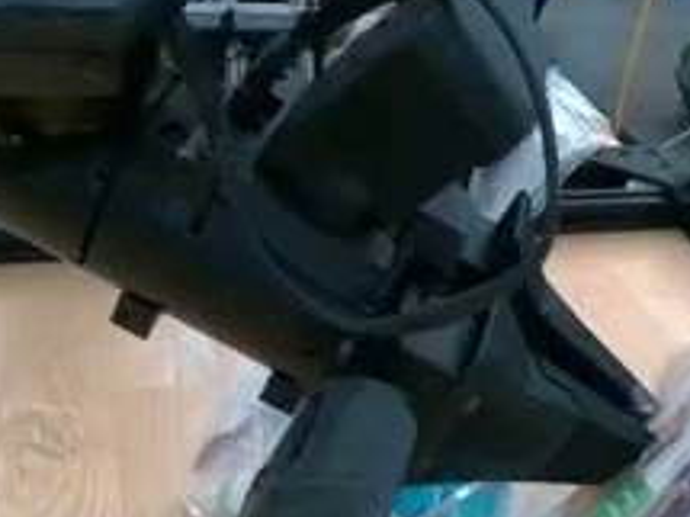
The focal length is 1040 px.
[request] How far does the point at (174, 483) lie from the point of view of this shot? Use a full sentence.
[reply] The z-distance from the camera to the point at (174, 483) is 41.4 centimetres.
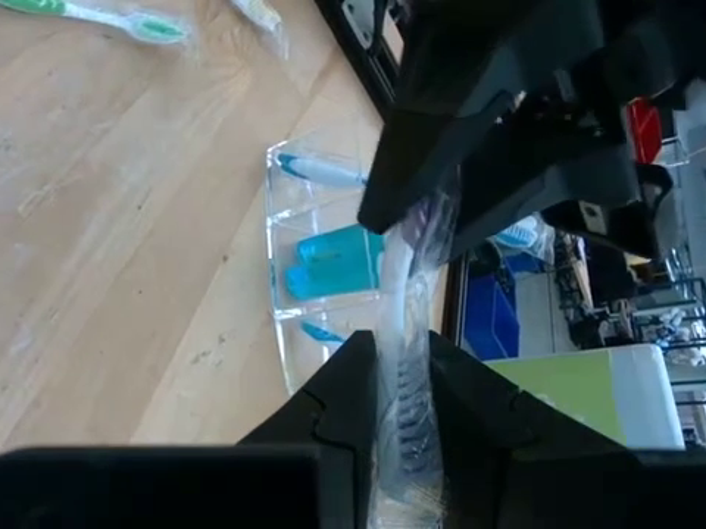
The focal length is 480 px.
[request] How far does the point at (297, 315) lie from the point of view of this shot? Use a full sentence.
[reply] The z-distance from the camera to the point at (297, 315) is 33.5 centimetres.
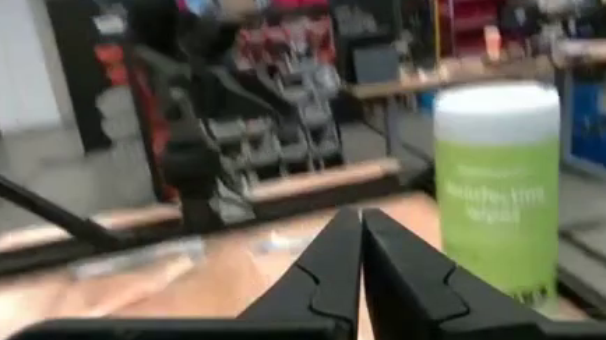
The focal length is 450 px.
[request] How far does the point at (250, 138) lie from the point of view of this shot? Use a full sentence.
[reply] The z-distance from the camera to the point at (250, 138) is 234.0 centimetres.
